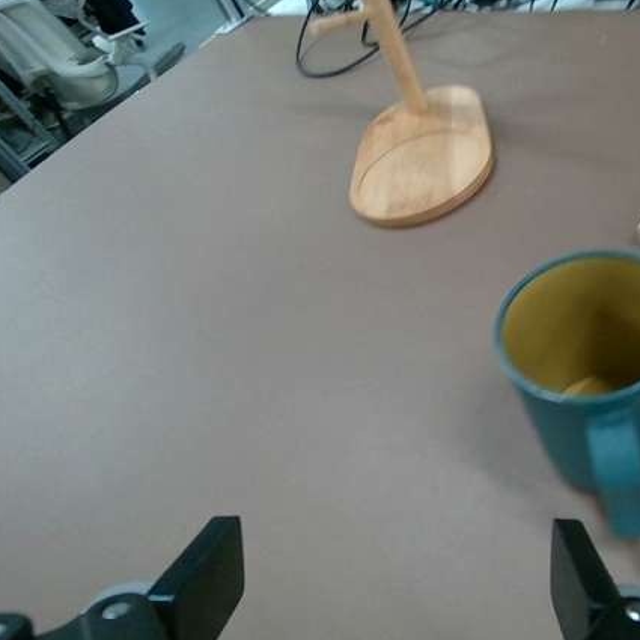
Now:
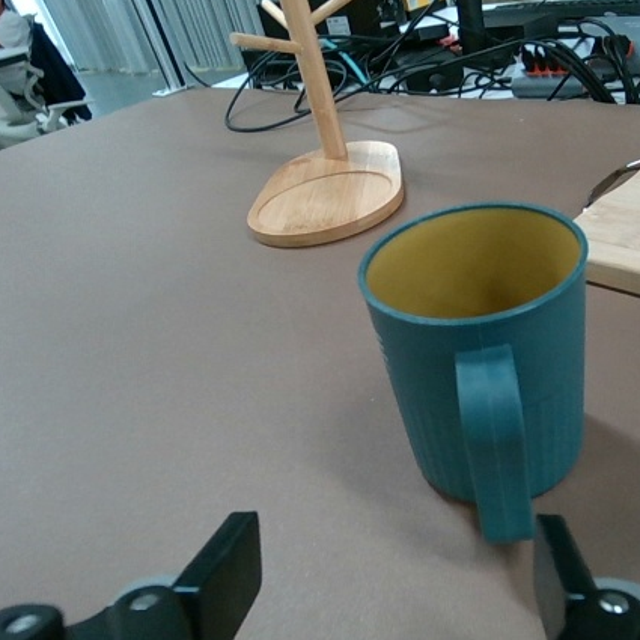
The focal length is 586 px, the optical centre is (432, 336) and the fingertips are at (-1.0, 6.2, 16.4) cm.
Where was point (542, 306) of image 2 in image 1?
out of view
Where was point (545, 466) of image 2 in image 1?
out of view
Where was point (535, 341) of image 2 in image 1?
out of view
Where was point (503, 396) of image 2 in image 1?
[628, 456]
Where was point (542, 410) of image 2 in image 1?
out of view
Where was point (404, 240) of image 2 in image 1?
[525, 296]
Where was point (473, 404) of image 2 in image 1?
[605, 463]
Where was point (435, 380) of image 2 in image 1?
[566, 427]
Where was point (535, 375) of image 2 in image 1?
out of view
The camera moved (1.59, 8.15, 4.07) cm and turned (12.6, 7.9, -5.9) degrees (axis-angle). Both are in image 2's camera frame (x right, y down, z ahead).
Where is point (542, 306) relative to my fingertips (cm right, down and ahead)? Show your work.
Same point in image 1: out of view, so can't triangulate
Estimated depth ~ 18.0 cm
Right of the camera = (x - centre x) * depth / focal length = (542 - 432) * 18.0 / 586 = 3.4 cm
Down from the camera = (y - centre y) * depth / focal length = (306 - 336) * 18.0 / 586 = -0.9 cm
From the fingertips = (right, down, depth) - fingertips = (3.4, -0.9, 18.0) - (-1.0, 6.2, 16.4) = (4.4, -7.1, 1.6) cm
Between the fingers? no
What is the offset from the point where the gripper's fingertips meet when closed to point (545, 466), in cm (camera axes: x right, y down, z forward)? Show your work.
Same point in image 1: out of view, so can't triangulate
Estimated depth ~ 22.7 cm
Right of the camera = (x - centre x) * depth / focal length = (545 - 432) * 22.7 / 586 = 4.4 cm
Down from the camera = (y - centre y) * depth / focal length = (466 - 336) * 22.7 / 586 = 5.0 cm
From the fingertips = (right, down, depth) - fingertips = (4.4, 5.0, 22.7) - (-1.0, 6.2, 16.4) = (5.4, -1.2, 6.3) cm
Between the fingers? no
